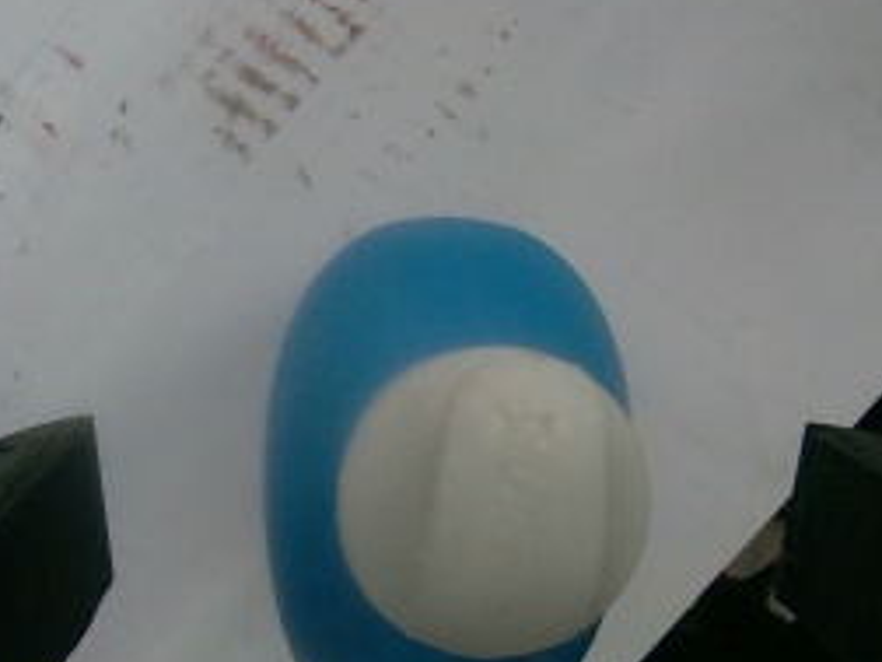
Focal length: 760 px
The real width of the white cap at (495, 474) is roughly 1.2 inches.
